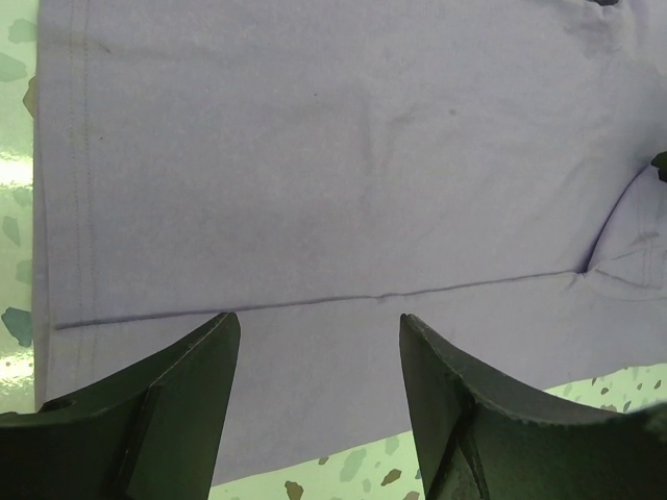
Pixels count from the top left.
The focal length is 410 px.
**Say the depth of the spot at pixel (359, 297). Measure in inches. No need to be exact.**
The spot at pixel (359, 297) sits about 11 inches away.

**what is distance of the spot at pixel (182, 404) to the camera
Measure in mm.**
It's about 93 millimeters away.

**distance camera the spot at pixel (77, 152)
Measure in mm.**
About 208 millimeters.

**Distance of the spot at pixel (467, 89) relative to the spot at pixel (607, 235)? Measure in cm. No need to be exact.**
It's about 22 centimeters.

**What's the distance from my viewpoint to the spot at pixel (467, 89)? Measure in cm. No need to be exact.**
31 centimeters or so.

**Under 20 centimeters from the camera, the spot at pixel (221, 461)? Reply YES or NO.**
NO.

